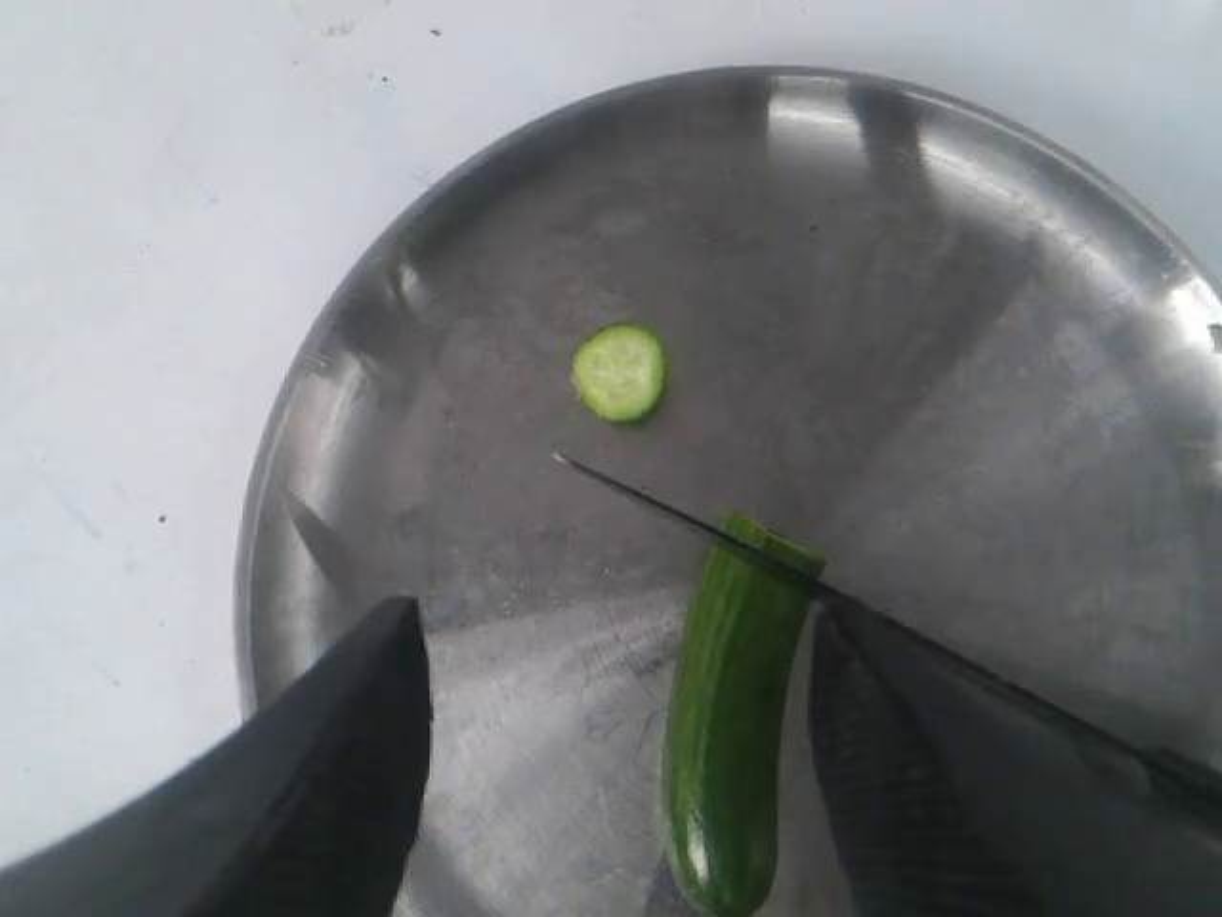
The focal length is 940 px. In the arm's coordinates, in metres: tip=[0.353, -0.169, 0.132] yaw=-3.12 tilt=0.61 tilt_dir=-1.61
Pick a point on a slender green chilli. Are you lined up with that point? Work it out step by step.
Slender green chilli: at (730, 747)
Going straight down, the gripper lands at: (594, 663)
Gap right in the image: about 0.028 m
Gap up in the image: about -0.017 m
Image right, in the arm's axes = (cos(yaw), sin(yaw)) = (cos(-3.12), sin(-3.12)) = (-1.000, -0.022)
Image up, in the arm's axes = (-sin(yaw), cos(yaw)) = (0.022, -1.000)
Move = gap right * image right + gap up * image up = 0.028 * (-1.000, -0.022) + (-0.017) * (0.022, -1.000) = (-0.028, 0.016) m
New position = tip + move = (0.353, -0.169) + (-0.028, 0.016) = (0.325, -0.153) m
Distance to move = sqrt((-0.028)^2 + 0.016^2) = 0.032 m
Lined up (within 0.02 m)? 0.032 >= 0.02, so no
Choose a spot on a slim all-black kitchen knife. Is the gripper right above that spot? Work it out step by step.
Slim all-black kitchen knife: at (650, 501)
Going straight down, the gripper lands at: (594, 663)
Gap right in the image: about 0.014 m
Gap up in the image: about 0.039 m
Image right, in the arm's axes = (cos(yaw), sin(yaw)) = (cos(-3.12), sin(-3.12)) = (-1.000, -0.022)
Image up, in the arm's axes = (-sin(yaw), cos(yaw)) = (0.022, -1.000)
Move = gap right * image right + gap up * image up = 0.014 * (-1.000, -0.022) + 0.039 * (0.022, -1.000) = (-0.013, -0.039) m
New position = tip + move = (0.353, -0.169) + (-0.013, -0.039) = (0.340, -0.208) m
Distance to move = sqrt((-0.013)^2 + (-0.039)^2) = 0.041 m
Lined up (within 0.02 m)? 0.041 >= 0.02, so no
